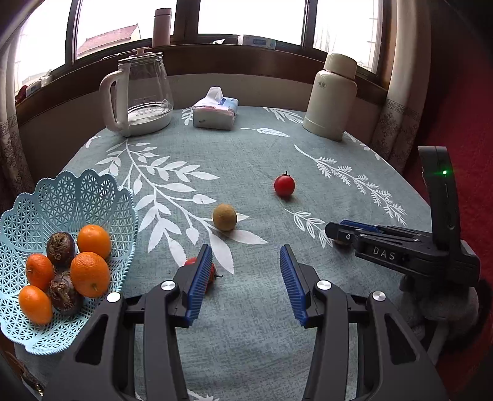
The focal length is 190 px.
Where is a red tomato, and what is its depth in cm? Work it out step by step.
Position in the image: (285, 183)
Edges: (278, 176), (290, 195)
Apparent size = sqrt((290 - 278)^2 + (195 - 176)^2) = 22 px
Real size ≈ 3.0 cm
Depth = focal length * real size / apparent size = 190 * 3.0 / 22 = 25.9 cm
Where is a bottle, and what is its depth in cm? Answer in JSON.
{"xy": [334, 89], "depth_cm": 37.7}
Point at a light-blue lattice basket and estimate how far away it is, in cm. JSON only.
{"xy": [84, 195], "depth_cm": 17.5}
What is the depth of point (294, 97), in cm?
67.1
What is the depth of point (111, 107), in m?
0.274
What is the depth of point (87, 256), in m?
0.111
